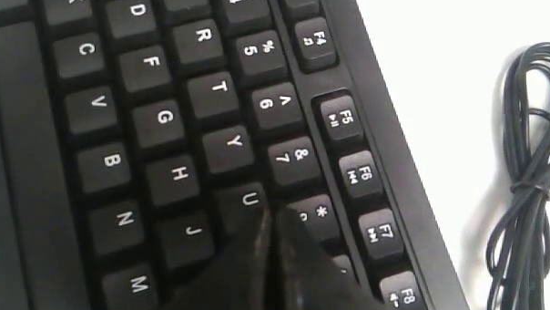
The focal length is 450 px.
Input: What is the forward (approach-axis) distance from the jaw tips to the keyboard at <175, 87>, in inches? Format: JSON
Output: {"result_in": 1.7}
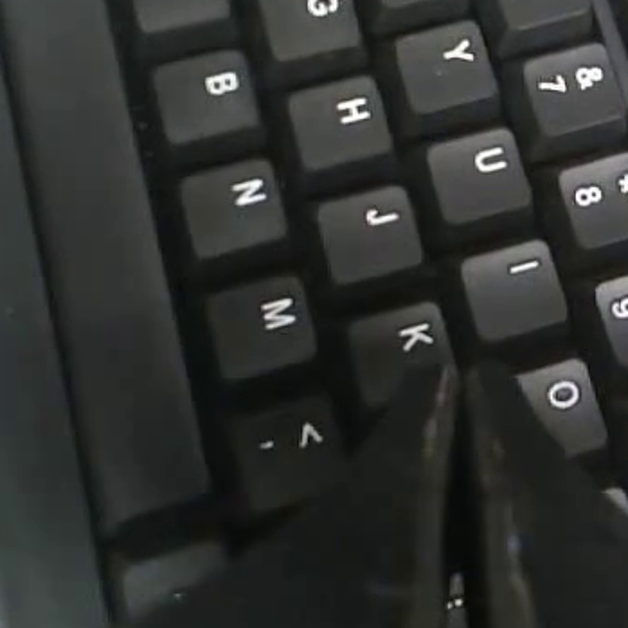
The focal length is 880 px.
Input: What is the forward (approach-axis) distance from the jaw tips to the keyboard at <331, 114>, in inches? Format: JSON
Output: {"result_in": 1.5}
